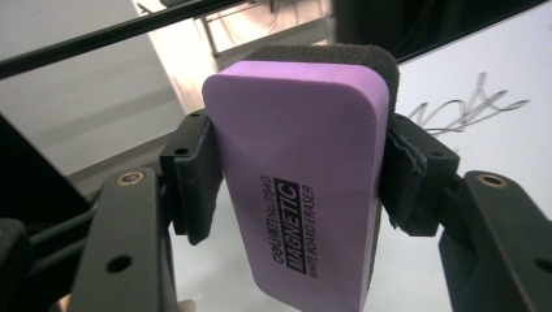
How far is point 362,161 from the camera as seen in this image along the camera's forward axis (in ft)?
0.259

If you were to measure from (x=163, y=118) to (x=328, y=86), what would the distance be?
170.7 cm

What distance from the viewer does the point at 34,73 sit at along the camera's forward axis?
4.147ft

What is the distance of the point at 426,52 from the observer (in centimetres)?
19.5

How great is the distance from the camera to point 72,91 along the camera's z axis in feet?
4.472

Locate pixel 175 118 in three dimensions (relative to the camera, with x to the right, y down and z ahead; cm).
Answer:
(-59.6, -22.1, 166.5)

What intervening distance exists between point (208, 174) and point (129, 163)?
177.5 cm

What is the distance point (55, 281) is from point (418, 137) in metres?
0.103

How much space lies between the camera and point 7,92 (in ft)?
4.107

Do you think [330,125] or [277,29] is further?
[277,29]

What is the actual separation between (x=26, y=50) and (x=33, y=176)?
1.776ft

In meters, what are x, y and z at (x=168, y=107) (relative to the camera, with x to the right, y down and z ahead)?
(-0.616, -0.281, 1.616)

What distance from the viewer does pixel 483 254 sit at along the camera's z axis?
5.9cm

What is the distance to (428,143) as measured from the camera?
8.2cm

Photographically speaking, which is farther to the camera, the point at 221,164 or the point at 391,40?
the point at 391,40

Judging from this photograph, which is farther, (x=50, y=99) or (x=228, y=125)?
(x=50, y=99)

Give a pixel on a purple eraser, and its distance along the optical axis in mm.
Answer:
[300, 181], 92 mm

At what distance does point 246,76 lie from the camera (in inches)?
3.24
